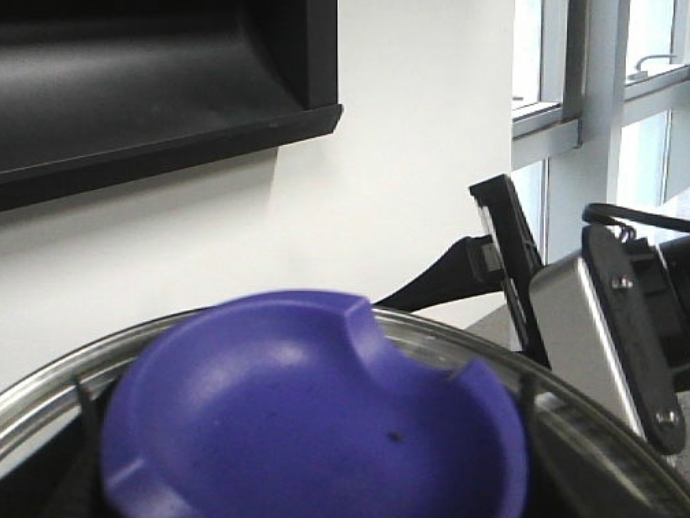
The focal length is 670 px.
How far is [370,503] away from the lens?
10.1cm

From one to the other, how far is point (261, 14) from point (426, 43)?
0.805ft

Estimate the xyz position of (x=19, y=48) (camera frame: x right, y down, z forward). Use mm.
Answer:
(-192, -124, 387)

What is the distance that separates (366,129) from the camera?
657mm

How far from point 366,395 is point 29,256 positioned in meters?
0.390

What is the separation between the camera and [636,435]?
0.170 m

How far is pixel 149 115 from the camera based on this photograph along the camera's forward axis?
42.9cm

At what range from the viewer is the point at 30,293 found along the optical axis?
0.446m

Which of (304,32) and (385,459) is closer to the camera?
(385,459)

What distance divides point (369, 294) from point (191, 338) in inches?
23.67

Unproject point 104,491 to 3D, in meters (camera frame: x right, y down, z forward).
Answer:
(-0.032, 0.030, 0.089)

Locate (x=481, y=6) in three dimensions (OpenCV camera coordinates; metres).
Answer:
(0.151, -0.280, 0.747)

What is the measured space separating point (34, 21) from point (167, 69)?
0.287 ft

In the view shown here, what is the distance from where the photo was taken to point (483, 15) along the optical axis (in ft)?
2.469

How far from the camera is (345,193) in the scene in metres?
0.655

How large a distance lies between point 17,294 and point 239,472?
0.391 meters

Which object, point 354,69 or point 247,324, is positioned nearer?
point 247,324

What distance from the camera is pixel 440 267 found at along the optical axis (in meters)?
0.331

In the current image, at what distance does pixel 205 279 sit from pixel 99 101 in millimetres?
186

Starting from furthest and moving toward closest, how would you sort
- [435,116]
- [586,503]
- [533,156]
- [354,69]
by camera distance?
[533,156] → [435,116] → [354,69] → [586,503]

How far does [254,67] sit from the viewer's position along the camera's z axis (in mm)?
501

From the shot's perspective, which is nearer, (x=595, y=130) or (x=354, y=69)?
(x=354, y=69)

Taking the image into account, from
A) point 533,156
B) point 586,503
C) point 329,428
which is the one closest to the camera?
point 586,503
